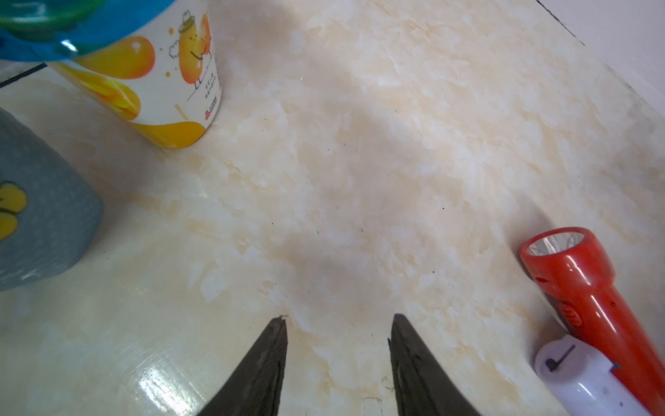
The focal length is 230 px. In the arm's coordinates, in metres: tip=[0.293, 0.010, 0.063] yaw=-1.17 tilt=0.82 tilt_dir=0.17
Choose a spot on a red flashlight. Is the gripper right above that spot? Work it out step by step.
Red flashlight: at (564, 256)
Spot straight below the gripper: (313, 316)
Gap right in the image ~ 0.164 m
Gap up in the image ~ 0.034 m
Image right, in the arm's axes = (cos(yaw), sin(yaw)) = (cos(-1.17), sin(-1.17)) = (0.390, -0.921)
Image up, in the arm's axes = (-sin(yaw), cos(yaw)) = (0.921, 0.390)
Move = gap right * image right + gap up * image up = 0.164 * (0.390, -0.921) + 0.034 * (0.921, 0.390) = (0.095, -0.138) m
New position = tip + move = (0.293, 0.010) + (0.095, -0.138) = (0.388, -0.128) m
Length of the move = sqrt(0.095**2 + (-0.138)**2) = 0.168 m
Lined up (within 0.02 m)? 0.168 >= 0.02, so no
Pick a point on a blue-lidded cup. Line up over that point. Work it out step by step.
Blue-lidded cup: at (59, 189)
Spot straight below the gripper: (313, 316)
Gap right in the image ~ -0.114 m
Gap up in the image ~ 0.053 m
Image right, in the arm's axes = (cos(yaw), sin(yaw)) = (cos(-1.17), sin(-1.17)) = (0.390, -0.921)
Image up, in the arm's axes = (-sin(yaw), cos(yaw)) = (0.921, 0.390)
Move = gap right * image right + gap up * image up = -0.114 * (0.390, -0.921) + 0.053 * (0.921, 0.390) = (0.004, 0.126) m
New position = tip + move = (0.293, 0.010) + (0.004, 0.126) = (0.297, 0.136) m
Length of the move = sqrt(0.004**2 + 0.126**2) = 0.126 m
Lined up before the move (within 0.02 m)? 0.126 >= 0.02, so no
